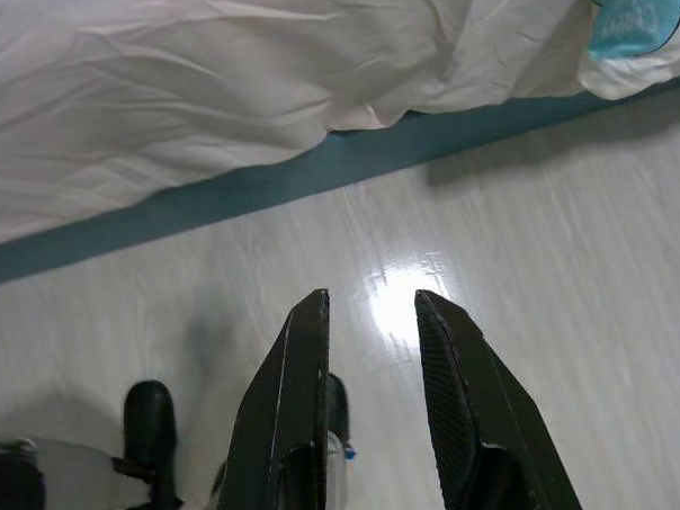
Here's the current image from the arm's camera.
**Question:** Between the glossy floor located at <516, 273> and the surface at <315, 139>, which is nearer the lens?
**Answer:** surface at <315, 139>

